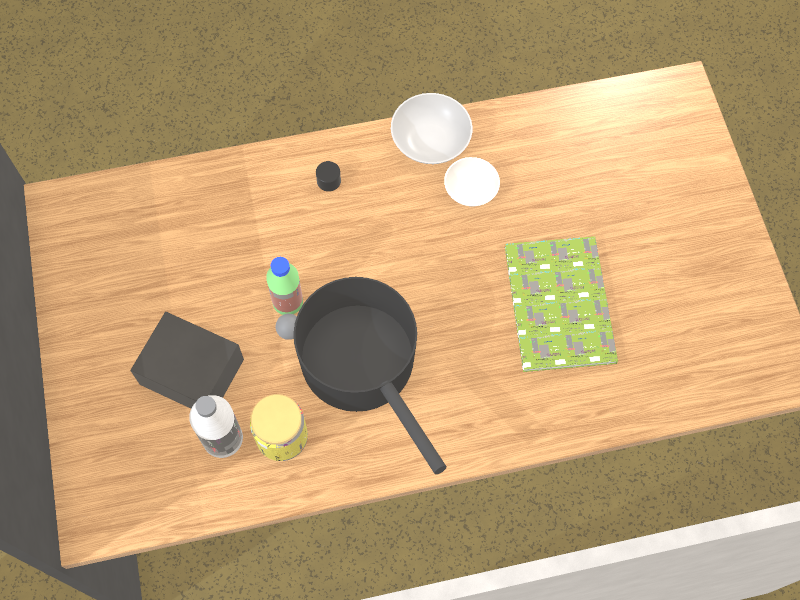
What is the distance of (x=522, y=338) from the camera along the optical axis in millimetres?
1852

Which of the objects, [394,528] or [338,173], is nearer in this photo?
[338,173]

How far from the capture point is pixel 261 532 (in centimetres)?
235.9

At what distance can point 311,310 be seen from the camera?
71.17 inches

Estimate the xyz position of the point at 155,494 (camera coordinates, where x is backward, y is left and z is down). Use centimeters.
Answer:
(-175.4, 39.7, 31.6)

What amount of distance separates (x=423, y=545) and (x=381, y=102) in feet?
3.723

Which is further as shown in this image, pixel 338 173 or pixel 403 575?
pixel 403 575

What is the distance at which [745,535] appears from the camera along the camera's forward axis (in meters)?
1.182

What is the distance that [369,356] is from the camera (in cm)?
184.6

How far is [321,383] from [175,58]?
143.3 cm

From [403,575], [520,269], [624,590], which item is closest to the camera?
[624,590]

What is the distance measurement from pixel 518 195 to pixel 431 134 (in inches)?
7.94

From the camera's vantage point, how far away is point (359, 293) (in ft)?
6.019

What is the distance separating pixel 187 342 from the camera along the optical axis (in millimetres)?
1775

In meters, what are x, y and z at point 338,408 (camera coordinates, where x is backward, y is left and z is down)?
(-1.811, 0.103, 0.182)

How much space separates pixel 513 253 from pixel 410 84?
102.9 cm

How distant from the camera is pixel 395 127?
6.538 ft
